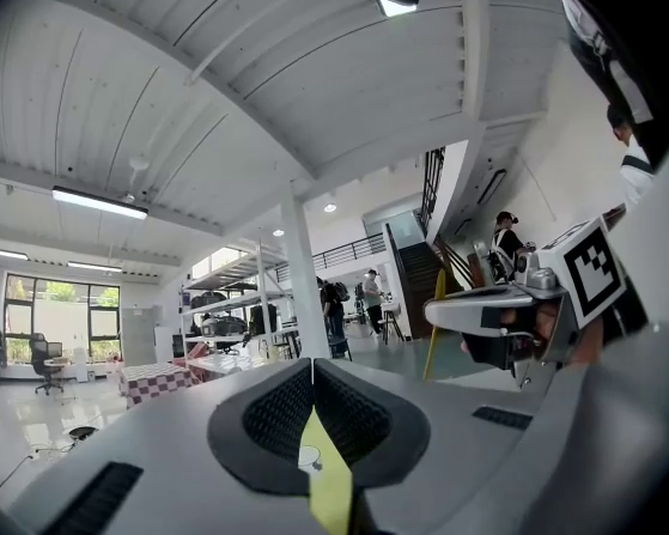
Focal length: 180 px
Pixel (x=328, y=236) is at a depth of 784.7 centimetres.
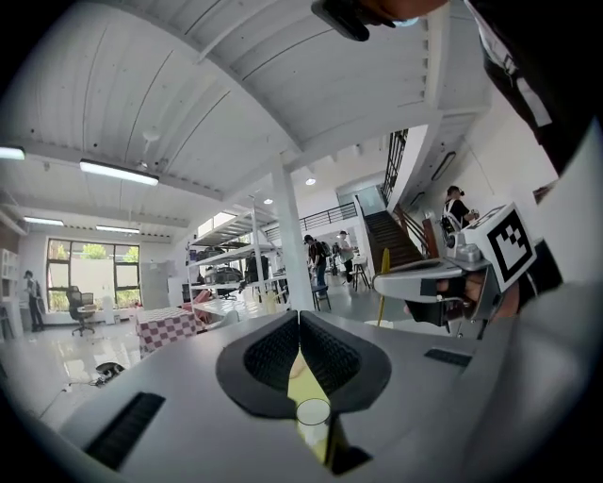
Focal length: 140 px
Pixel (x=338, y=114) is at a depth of 147.1 centimetres.
